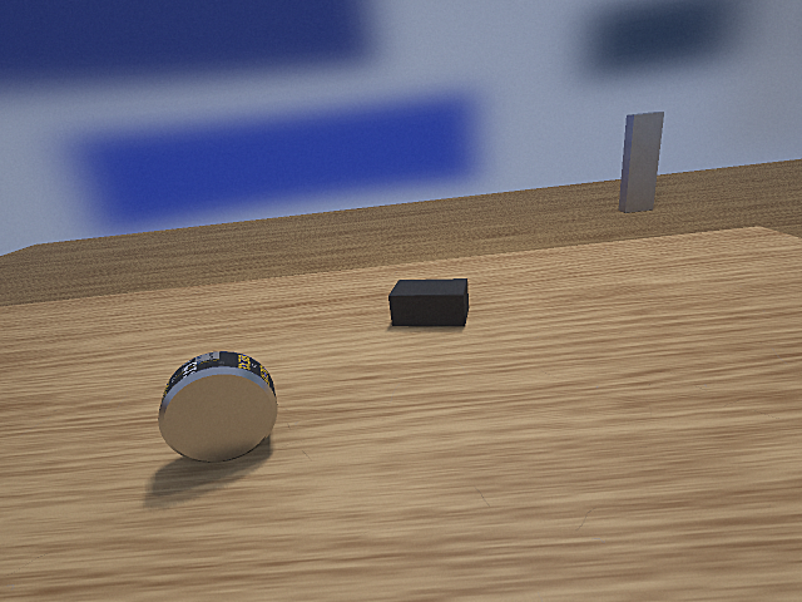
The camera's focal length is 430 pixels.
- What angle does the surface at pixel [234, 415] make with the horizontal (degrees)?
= 90
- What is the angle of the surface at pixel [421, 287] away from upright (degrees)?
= 90
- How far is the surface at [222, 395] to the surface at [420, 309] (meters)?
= 0.26
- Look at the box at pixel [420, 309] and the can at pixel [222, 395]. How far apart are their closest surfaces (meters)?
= 0.20
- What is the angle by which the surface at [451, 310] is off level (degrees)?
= 90
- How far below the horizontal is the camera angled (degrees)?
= 22
